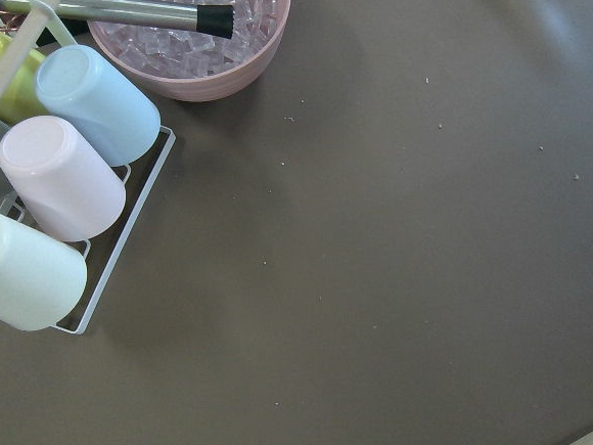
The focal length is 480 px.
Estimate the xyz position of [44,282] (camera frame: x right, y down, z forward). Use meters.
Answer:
(-0.184, 0.044, 0.351)

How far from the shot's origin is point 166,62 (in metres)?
0.487

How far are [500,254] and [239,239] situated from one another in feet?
0.877

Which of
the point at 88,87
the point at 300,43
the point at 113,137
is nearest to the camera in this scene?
the point at 88,87

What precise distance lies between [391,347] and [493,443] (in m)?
0.124

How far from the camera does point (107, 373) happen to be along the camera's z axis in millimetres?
447

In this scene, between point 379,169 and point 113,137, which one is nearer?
point 113,137

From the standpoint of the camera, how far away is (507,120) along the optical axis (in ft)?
1.738

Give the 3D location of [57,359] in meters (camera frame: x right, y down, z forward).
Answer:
(-0.225, 0.129, 0.451)

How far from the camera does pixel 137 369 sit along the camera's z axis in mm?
449

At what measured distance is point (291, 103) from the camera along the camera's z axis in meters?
0.535

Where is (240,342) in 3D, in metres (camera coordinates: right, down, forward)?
(-0.053, 0.115, 0.456)

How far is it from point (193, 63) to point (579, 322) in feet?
1.524

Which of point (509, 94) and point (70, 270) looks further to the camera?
point (509, 94)

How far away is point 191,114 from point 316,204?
0.567 ft

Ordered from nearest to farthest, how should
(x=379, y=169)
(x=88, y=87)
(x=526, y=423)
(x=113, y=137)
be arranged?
(x=88, y=87) → (x=113, y=137) → (x=526, y=423) → (x=379, y=169)

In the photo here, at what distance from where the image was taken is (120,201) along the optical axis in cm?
40.7

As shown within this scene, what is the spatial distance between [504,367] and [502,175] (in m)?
0.200

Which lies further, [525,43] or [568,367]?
[525,43]

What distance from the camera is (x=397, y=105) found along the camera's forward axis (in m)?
0.535

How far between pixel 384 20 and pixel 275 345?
39.7 centimetres

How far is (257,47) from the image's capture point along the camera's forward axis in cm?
49.6

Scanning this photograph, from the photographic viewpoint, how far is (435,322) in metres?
0.462
